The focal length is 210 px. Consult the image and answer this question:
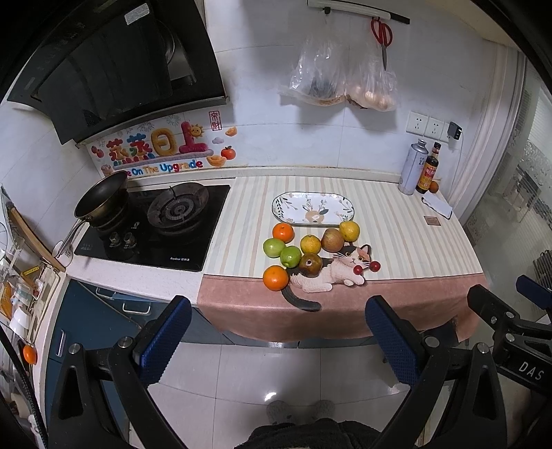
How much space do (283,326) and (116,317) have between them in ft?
3.23

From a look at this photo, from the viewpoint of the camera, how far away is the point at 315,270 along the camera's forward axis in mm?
526

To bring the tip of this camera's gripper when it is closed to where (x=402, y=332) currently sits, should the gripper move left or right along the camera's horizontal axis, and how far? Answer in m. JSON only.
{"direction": "right", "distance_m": 0.055}

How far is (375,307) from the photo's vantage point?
0.10 meters

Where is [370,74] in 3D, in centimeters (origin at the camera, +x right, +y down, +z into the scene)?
(27.5, -47.4, 44.9)

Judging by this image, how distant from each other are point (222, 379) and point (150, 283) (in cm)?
81.5

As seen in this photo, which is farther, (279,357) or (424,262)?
(279,357)

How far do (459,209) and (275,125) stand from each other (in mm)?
920

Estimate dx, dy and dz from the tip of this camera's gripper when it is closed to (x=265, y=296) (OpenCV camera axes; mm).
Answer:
(-32, 123, 397)

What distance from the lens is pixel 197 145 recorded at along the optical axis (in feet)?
2.53

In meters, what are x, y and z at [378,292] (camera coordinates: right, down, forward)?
(0.276, 0.156, 0.517)

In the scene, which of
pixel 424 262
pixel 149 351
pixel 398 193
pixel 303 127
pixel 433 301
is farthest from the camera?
pixel 398 193

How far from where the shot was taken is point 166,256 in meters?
0.61

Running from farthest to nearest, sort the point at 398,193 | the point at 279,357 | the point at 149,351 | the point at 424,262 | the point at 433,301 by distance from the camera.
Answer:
1. the point at 279,357
2. the point at 398,193
3. the point at 424,262
4. the point at 433,301
5. the point at 149,351

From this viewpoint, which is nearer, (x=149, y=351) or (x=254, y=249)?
(x=149, y=351)

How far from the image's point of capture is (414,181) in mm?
729

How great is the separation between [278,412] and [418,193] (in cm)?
128.7

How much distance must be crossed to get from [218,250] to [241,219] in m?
0.14

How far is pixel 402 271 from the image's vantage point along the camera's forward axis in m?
0.55

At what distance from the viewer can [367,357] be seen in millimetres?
1040

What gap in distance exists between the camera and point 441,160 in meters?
0.71

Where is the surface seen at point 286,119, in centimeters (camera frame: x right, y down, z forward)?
(3.3, -41.6, 68.6)

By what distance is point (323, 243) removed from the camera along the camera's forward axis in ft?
1.94

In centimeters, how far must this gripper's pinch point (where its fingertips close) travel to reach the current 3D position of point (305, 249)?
45.7

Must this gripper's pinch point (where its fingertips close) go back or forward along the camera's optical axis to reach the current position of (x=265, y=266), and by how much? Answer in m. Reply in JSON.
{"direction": "forward", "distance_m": 0.457}

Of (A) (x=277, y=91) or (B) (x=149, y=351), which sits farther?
(A) (x=277, y=91)

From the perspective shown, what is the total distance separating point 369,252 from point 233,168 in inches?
24.69
